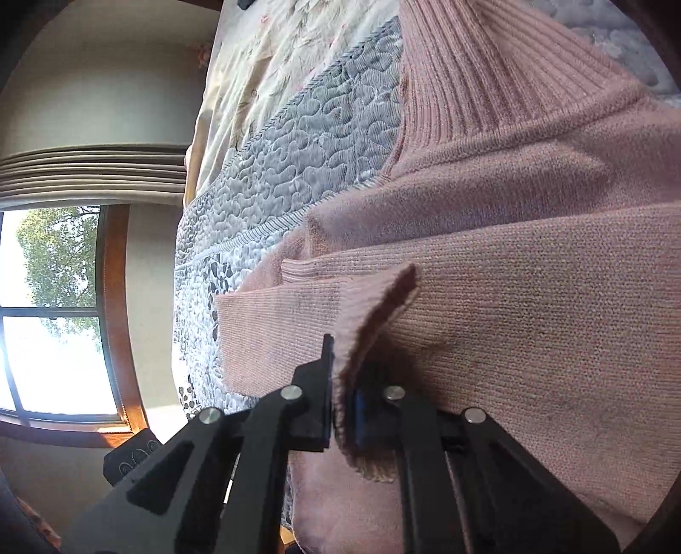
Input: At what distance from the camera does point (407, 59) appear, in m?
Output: 0.157 m
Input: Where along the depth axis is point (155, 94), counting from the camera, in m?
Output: 1.010 m
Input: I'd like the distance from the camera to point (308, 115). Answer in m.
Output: 0.266 m
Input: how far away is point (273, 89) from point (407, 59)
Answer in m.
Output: 0.265 m
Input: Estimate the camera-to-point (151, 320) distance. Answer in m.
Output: 1.143 m
